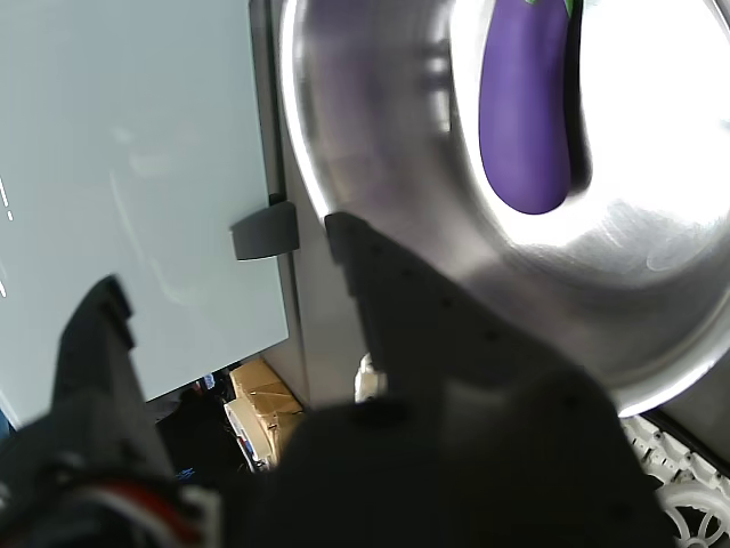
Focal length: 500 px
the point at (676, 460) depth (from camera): 21.2 cm.
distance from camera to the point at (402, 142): 25.4 cm.
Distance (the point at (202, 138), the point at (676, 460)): 45.6 cm.
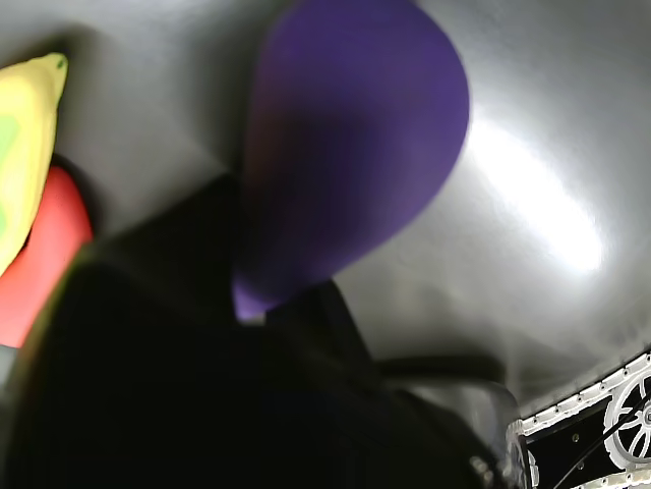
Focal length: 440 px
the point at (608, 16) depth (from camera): 8.7 cm.
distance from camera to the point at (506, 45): 9.8 cm.
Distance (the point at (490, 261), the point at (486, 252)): 0.7 cm.
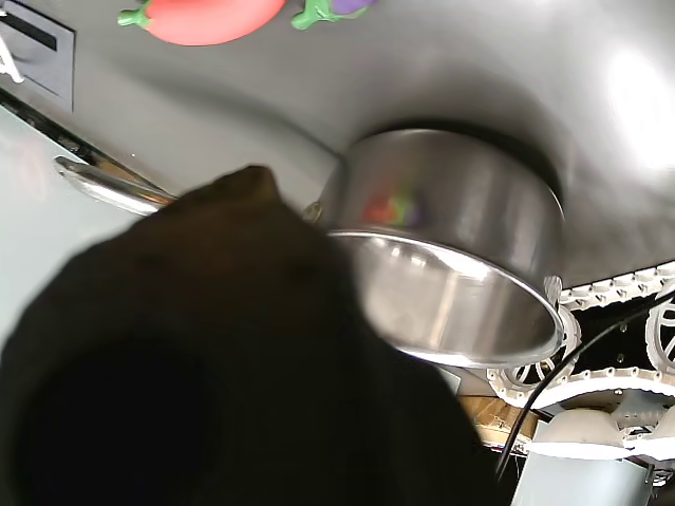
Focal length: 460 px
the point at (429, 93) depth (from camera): 26.7 cm.
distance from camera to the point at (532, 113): 24.8 cm.
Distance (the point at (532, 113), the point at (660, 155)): 9.7 cm.
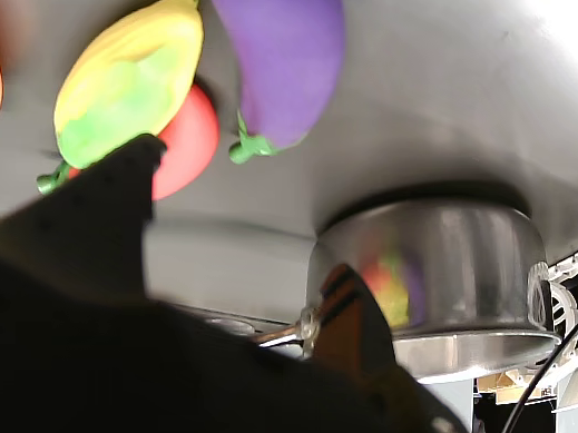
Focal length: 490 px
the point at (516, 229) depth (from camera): 29.0 cm.
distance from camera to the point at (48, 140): 27.2 cm.
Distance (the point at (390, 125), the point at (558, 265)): 28.7 cm.
